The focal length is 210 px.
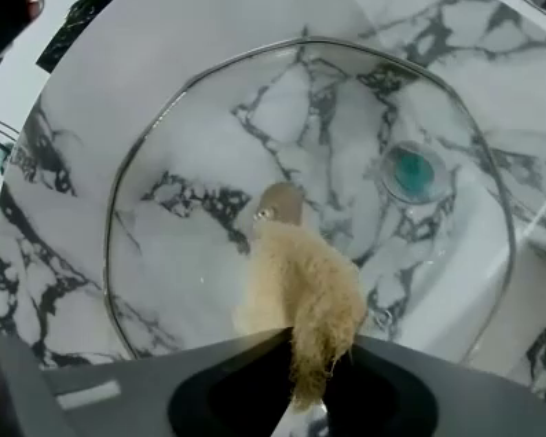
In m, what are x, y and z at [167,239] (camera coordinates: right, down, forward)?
(-0.120, 0.023, 0.228)

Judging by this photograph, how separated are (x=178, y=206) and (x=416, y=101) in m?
0.262

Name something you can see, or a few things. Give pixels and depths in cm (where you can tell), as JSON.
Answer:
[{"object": "glass pot lid", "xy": [178, 246]}, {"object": "knob", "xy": [278, 206], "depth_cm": 18.7}]

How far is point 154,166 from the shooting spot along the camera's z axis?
0.808 feet

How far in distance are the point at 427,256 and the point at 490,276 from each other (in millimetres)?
60

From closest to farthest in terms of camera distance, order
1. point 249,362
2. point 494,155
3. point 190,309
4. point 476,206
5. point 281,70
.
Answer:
point 249,362 < point 494,155 < point 476,206 < point 190,309 < point 281,70

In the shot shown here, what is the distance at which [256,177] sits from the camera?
20.5 centimetres

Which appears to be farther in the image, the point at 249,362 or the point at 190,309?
the point at 190,309

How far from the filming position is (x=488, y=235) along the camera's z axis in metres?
0.114

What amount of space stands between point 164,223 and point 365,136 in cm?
23.4

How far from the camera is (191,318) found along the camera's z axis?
19.2 cm

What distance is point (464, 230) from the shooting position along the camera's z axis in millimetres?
125

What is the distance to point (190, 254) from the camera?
0.693 feet

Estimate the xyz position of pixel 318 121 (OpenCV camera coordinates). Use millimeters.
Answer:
(43, -99, 197)

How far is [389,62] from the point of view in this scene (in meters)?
0.136

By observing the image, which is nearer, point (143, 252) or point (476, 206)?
point (476, 206)

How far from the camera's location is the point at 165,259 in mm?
222

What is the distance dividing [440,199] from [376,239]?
6.7 cm
